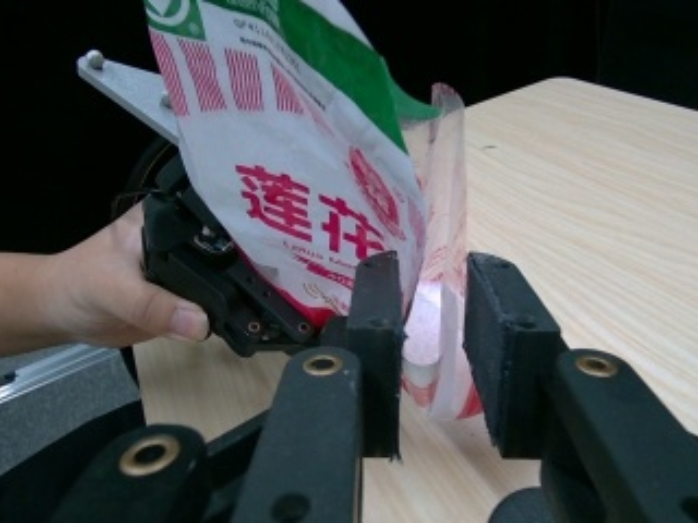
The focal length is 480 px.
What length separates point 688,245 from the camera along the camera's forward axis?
0.325 meters

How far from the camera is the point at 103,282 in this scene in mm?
234

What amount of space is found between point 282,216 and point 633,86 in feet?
5.297

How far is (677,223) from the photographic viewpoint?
346mm

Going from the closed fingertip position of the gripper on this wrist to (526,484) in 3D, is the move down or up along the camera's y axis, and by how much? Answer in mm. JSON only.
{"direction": "down", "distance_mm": 101}

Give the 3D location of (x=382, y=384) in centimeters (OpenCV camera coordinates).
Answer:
(0.6, 2.0, 7.6)

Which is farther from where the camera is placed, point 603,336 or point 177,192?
point 603,336

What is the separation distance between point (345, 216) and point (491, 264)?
56 millimetres

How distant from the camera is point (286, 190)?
0.146m

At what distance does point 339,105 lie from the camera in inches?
4.55

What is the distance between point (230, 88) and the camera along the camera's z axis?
0.433 feet

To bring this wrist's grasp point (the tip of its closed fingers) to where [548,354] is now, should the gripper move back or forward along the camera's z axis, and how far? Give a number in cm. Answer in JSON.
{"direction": "back", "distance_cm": 3.8}

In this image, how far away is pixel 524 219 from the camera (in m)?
0.388

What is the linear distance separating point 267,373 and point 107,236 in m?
0.123

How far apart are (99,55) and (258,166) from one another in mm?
85

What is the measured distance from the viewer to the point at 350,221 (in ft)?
0.476

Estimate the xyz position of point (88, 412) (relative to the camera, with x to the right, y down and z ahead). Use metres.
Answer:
(-0.606, 0.355, 1.163)

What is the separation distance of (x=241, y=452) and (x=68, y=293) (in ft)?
0.716

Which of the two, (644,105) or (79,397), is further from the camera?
(79,397)

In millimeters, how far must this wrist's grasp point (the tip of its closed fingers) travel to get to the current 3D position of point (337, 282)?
62

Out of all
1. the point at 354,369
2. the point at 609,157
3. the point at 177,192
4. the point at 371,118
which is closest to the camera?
the point at 354,369

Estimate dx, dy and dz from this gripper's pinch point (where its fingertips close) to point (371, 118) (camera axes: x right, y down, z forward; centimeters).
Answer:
(-1.3, -4.1, 0.3)

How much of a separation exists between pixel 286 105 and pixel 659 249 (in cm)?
31.6

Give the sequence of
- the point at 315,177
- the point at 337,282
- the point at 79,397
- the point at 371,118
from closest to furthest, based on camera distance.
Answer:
1. the point at 371,118
2. the point at 315,177
3. the point at 337,282
4. the point at 79,397

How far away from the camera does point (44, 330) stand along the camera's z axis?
274 mm

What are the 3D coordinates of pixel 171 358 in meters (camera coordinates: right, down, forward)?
(-0.121, 0.067, 0.337)

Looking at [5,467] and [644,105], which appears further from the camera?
[5,467]
